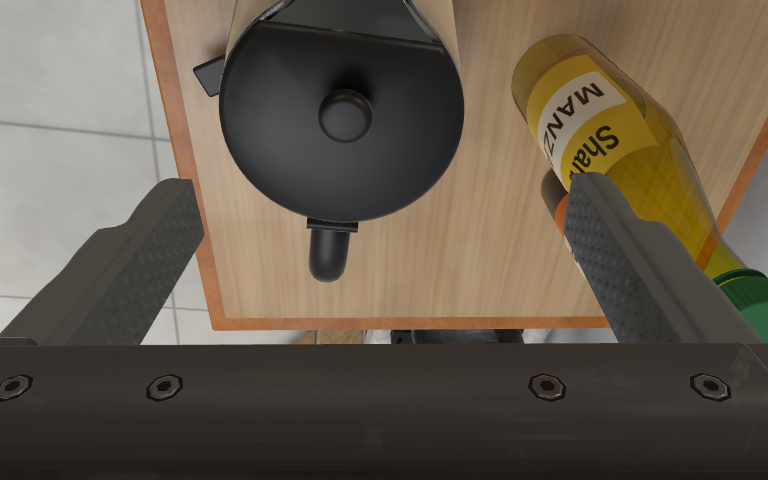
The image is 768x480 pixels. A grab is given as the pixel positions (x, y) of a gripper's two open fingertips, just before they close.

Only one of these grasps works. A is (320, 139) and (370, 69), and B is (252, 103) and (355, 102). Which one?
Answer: A

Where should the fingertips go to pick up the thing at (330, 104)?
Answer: [[293, 105], [395, 107]]

